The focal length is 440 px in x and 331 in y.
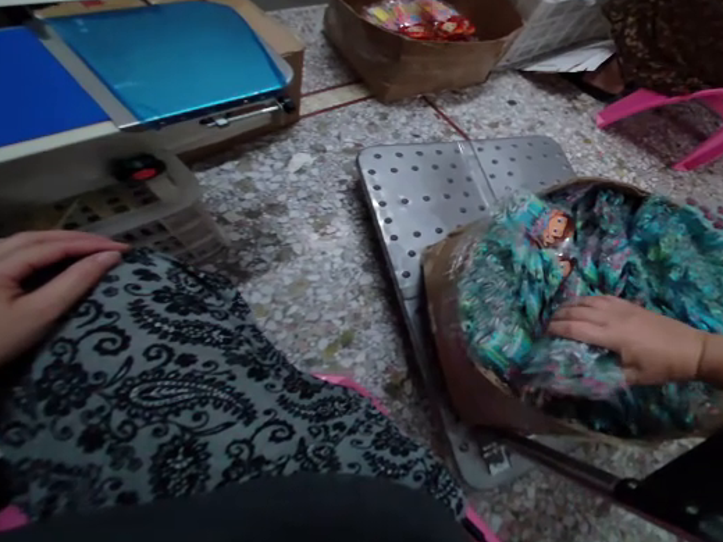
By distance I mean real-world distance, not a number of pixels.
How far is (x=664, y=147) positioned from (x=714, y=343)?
3.428ft

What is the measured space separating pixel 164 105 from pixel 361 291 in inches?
21.28

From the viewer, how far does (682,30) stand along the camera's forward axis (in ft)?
2.233

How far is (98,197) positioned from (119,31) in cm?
22.5

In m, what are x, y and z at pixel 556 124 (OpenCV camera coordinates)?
(0.489, -0.488, 0.980)

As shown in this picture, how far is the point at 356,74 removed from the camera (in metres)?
0.923

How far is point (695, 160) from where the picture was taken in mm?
974

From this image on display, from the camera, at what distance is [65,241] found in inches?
13.82

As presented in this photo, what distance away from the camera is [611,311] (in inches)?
14.38

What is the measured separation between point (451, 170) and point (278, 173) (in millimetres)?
329

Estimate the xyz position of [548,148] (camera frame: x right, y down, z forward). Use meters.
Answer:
(0.374, -0.324, 0.803)

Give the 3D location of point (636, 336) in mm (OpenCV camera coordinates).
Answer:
(220, 75, 343)

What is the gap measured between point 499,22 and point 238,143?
2.161 ft

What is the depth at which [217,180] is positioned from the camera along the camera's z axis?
853 mm

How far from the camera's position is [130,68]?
0.388 metres

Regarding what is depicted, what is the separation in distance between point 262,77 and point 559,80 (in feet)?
3.244

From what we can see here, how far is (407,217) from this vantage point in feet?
2.438

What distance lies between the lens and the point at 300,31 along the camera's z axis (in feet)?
3.092
